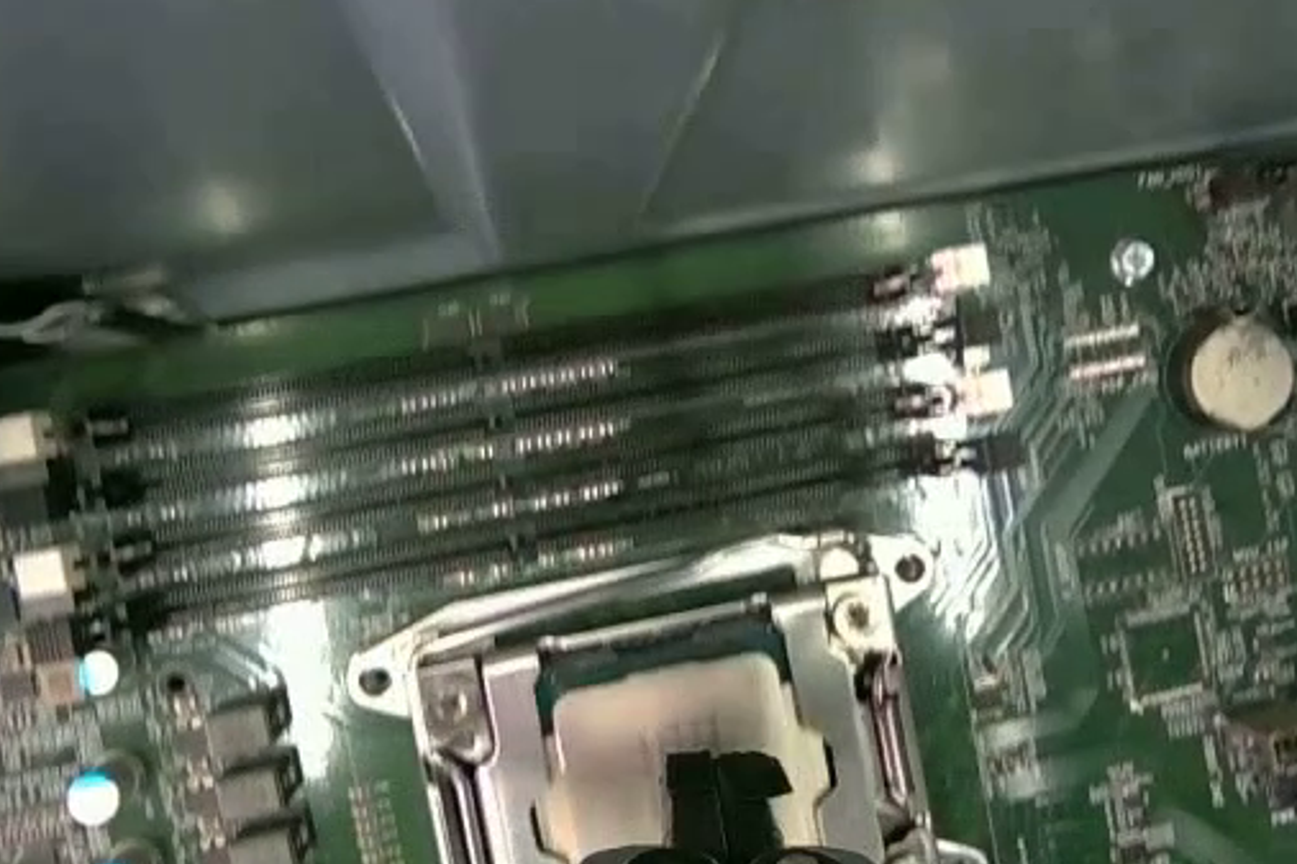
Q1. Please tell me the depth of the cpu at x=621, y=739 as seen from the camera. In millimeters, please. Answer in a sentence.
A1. Measured from the camera, the cpu at x=621, y=739 is 167 millimeters away.

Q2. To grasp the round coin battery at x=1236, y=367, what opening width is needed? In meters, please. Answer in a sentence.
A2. The real width of the round coin battery at x=1236, y=367 is roughly 0.023 meters.

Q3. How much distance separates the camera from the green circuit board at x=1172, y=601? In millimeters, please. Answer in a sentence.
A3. The estimated depth of the green circuit board at x=1172, y=601 from the camera is 186 millimeters.

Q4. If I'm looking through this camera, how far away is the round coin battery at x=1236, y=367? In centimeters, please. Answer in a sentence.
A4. Along the camera's viewing axis, the round coin battery at x=1236, y=367 is 18.1 centimeters out.

